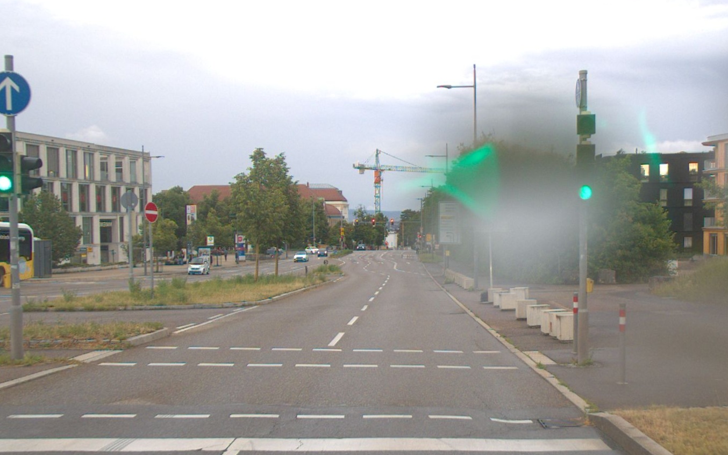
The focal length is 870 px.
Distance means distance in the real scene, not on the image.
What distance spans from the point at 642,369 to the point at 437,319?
11.7m

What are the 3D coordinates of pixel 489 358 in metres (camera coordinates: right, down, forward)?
(2.02, 2.02, 13.91)

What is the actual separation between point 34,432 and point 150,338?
8.20 m

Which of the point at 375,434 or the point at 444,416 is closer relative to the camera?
the point at 375,434

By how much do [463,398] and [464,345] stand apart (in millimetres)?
6247

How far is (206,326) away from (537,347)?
7727 millimetres

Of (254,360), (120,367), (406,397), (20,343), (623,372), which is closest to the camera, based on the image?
(406,397)

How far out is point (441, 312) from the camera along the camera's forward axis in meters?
26.5

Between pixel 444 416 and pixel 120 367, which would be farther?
pixel 120 367

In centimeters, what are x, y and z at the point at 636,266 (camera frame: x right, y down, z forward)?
(1432, 197, 4465)

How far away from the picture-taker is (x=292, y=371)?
1198 cm

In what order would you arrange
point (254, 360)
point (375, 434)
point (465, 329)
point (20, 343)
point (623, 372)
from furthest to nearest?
1. point (465, 329)
2. point (20, 343)
3. point (254, 360)
4. point (623, 372)
5. point (375, 434)

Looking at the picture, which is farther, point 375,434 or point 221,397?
point 221,397

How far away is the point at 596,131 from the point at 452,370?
12.7 ft

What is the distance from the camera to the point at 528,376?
37.9 ft

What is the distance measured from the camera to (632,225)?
45.3 metres

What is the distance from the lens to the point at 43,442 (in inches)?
289

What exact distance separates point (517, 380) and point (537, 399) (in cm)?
180

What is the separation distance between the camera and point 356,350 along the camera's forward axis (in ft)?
49.1

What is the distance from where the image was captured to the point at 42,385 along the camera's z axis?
10544 millimetres

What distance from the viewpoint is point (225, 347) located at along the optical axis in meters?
15.2

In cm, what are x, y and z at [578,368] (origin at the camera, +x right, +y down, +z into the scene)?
(311, 196, 1236)

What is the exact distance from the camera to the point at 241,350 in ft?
48.3
